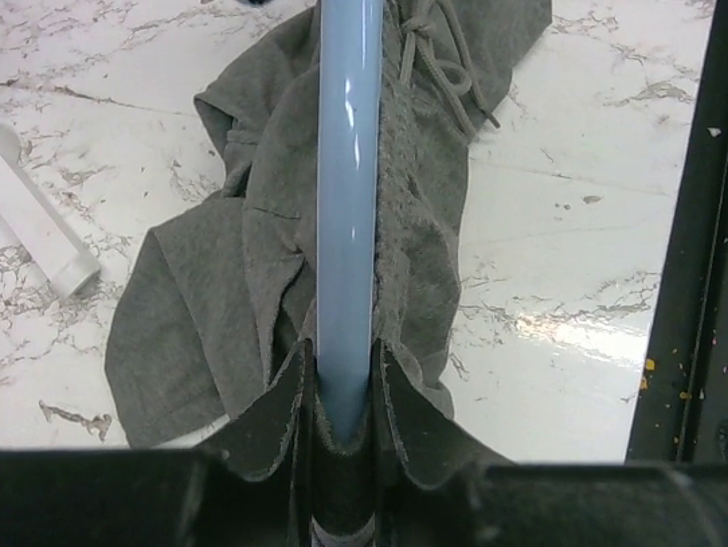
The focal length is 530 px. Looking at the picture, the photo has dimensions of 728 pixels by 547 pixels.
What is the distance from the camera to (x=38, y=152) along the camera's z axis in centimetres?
44.1

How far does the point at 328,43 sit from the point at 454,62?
0.214 meters

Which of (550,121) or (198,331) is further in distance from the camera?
(550,121)

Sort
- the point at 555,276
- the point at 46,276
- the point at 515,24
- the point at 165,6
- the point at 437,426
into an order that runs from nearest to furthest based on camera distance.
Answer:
1. the point at 437,426
2. the point at 555,276
3. the point at 515,24
4. the point at 46,276
5. the point at 165,6

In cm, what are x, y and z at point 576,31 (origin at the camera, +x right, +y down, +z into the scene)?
(14.7, -16.7, 36.8)

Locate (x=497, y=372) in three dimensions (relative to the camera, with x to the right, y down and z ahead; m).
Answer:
(0.077, 0.058, 0.305)

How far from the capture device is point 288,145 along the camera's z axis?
0.245m

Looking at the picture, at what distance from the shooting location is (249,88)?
323mm

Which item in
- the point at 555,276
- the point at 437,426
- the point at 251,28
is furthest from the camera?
the point at 251,28

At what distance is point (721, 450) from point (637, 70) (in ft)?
0.782

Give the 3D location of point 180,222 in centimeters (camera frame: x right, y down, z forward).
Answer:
(-11.3, -3.1, 32.3)

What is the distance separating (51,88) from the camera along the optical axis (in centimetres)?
46.3

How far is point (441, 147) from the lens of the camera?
298 millimetres

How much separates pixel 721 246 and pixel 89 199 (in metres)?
0.439

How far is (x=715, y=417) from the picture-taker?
10.79 inches

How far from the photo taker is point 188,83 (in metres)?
0.428

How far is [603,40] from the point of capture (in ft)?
1.186

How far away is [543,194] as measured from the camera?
0.335m

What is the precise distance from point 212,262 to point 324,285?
221 mm

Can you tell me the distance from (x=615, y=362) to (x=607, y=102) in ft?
0.557

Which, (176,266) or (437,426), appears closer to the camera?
(437,426)

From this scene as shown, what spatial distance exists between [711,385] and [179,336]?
310 millimetres
